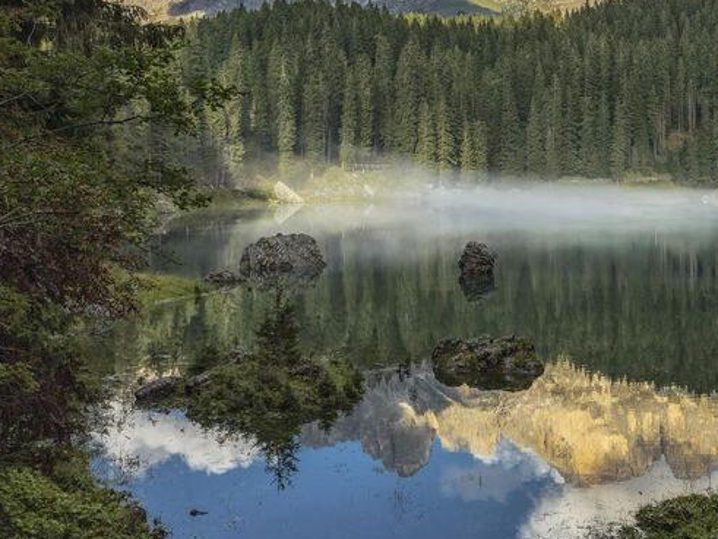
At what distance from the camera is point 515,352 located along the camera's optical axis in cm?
2418

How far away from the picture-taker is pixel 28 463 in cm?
1214

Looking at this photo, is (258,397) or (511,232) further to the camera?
(511,232)

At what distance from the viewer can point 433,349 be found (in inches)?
1054

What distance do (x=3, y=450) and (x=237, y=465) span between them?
25.7ft

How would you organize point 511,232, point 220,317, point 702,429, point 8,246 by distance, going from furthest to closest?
point 511,232 > point 220,317 > point 702,429 > point 8,246

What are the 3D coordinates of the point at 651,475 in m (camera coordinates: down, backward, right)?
(4.37, -15.00, 6.29)

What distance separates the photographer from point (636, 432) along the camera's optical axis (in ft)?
56.6

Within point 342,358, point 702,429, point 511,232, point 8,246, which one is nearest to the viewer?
point 8,246

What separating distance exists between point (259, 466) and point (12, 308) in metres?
11.2

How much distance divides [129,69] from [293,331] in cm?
1660

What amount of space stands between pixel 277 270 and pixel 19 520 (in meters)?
35.1

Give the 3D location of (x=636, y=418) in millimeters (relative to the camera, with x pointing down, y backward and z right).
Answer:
(3836, -18128, 7258)

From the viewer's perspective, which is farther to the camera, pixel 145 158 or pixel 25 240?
pixel 25 240

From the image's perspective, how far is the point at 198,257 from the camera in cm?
5405

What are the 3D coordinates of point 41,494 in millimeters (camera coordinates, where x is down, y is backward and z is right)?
(3529, -12738, -4966)

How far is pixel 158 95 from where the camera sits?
288 inches

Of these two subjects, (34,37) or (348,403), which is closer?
(34,37)

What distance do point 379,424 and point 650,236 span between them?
46.8 meters

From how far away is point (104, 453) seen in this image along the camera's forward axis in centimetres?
1822

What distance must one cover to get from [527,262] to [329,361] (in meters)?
25.4

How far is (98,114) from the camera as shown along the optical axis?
8.45 metres

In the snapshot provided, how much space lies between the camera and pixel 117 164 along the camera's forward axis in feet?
26.1
